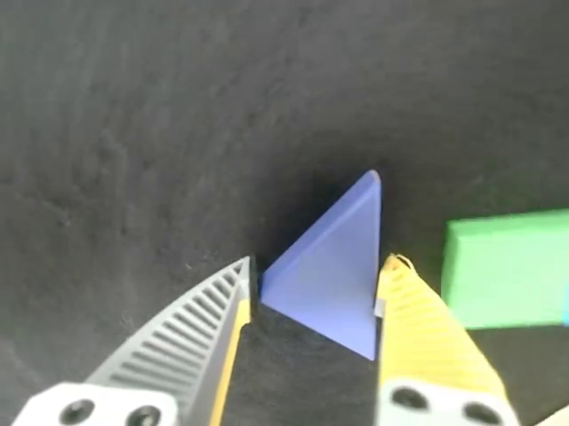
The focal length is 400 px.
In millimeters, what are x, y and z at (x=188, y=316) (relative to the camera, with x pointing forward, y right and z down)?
(99, -21, 27)

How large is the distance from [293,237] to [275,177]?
0.76 inches

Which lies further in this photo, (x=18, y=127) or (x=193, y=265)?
(x=193, y=265)

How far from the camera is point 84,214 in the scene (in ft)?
0.351

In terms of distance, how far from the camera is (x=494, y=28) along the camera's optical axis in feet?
0.268

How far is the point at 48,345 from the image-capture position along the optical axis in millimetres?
135

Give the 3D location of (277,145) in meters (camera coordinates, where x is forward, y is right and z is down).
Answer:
(0.096, 0.001, -0.015)

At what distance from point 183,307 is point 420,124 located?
0.072m

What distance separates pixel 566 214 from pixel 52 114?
13.1cm

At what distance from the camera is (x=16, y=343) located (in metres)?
0.135

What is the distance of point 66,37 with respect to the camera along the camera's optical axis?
0.084 m

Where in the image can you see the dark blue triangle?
(333, 267)

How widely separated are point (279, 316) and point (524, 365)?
8.8 centimetres

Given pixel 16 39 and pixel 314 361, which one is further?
pixel 314 361

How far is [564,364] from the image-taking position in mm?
139

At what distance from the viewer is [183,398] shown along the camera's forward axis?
0.077 meters

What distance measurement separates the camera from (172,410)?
71mm

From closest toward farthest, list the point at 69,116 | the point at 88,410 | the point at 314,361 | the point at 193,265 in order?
1. the point at 88,410
2. the point at 69,116
3. the point at 193,265
4. the point at 314,361
